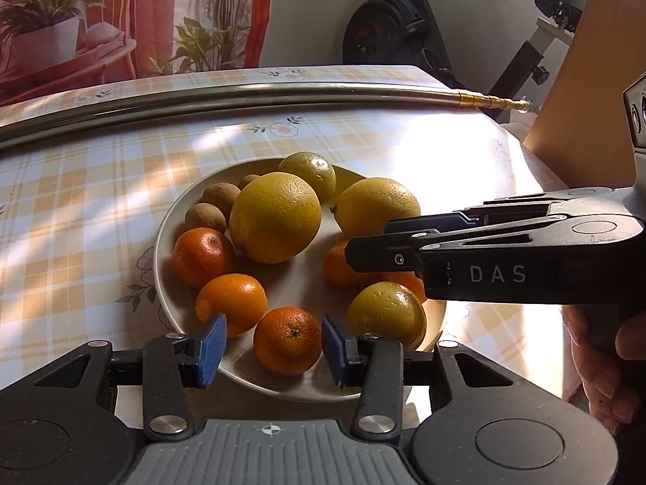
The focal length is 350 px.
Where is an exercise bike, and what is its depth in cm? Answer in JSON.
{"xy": [397, 26], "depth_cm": 106.7}
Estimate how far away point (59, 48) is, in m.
0.507
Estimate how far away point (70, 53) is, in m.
0.533
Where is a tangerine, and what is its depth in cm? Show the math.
Location: (288, 340)
Endpoints: (287, 307), (287, 376)
Apparent span = 376 − 307 = 69 px
Physical span ≈ 3.2 cm
Depth = focal length × physical span / apparent span = 350 × 3.2 / 69 = 16.2 cm
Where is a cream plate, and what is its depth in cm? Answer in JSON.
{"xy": [165, 248], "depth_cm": 21.8}
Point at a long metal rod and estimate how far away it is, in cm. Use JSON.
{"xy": [184, 101], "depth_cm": 35.5}
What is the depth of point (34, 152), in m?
0.306
